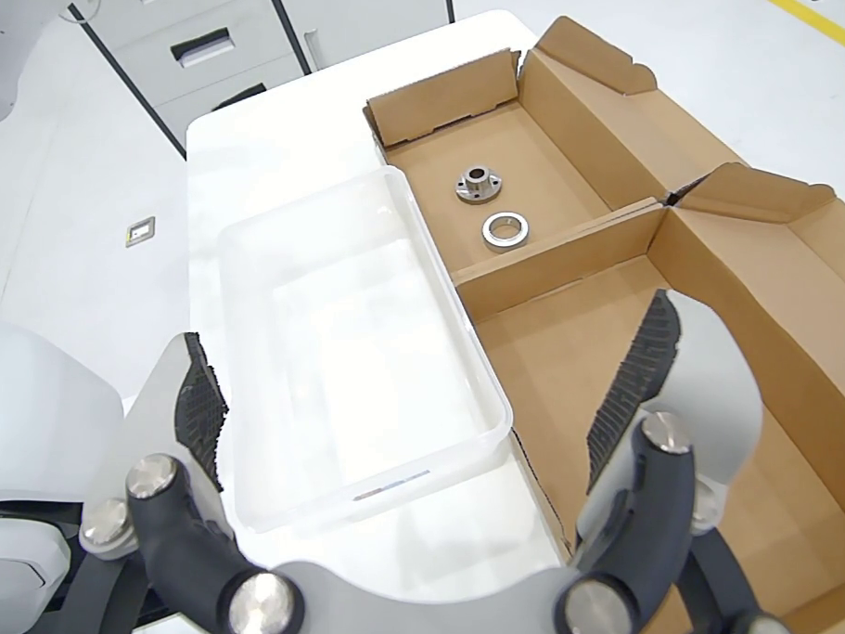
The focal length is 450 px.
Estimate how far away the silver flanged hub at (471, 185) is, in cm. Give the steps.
Real size ≈ 5.4 cm
Edges: (455, 185), (501, 185)
Size in pixels = 501 - 455 = 46 px
Depth = focal length · real size / size in pixels = 450 · 5.4 / 46 = 52.8 cm
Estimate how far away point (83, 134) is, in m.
2.176
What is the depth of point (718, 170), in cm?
39.4
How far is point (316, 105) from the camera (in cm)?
71.7
